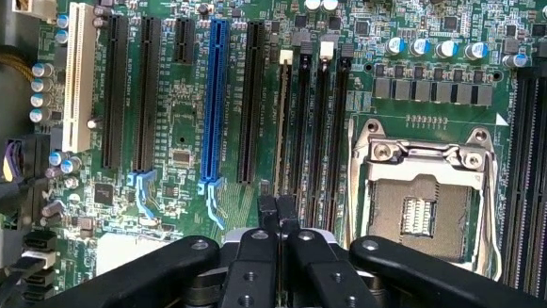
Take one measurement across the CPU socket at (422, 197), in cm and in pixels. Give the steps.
Physical span ≈ 7.5 cm
Opposite edges: (348, 191), (495, 203)
Apparent span = √((495 - 348)² + (203 - 191)²) = 147 px
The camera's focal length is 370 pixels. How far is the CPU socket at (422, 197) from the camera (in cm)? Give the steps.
Depth = focal length × physical span / apparent span = 370 × 7.5 / 147 = 18.9 cm
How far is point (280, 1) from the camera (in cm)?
20.9
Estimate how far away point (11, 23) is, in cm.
21.5
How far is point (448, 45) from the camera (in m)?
0.190
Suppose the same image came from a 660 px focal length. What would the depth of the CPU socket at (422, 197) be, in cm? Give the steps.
Depth = focal length × physical span / apparent span = 660 × 7.5 / 147 = 33.7 cm
